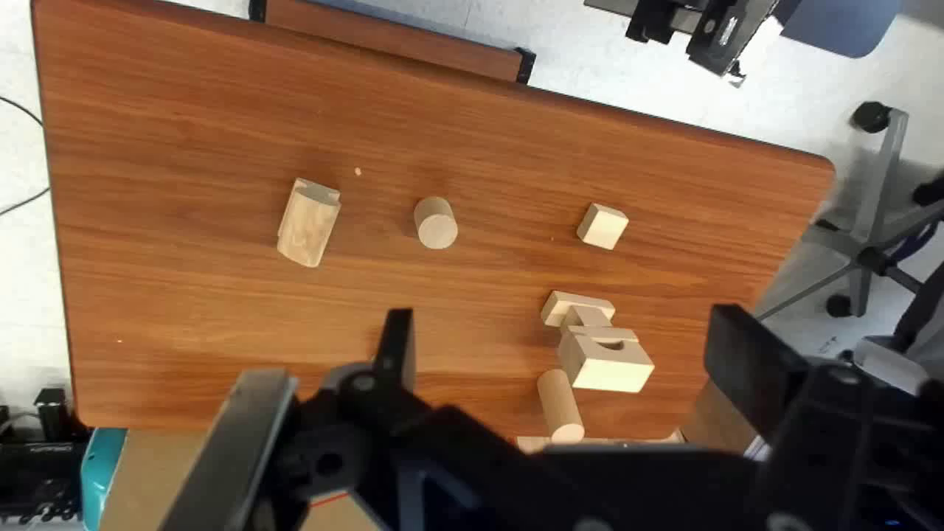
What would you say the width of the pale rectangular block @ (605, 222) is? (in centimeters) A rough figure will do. 3 centimeters.
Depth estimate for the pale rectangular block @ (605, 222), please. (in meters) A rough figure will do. 0.43 meters.
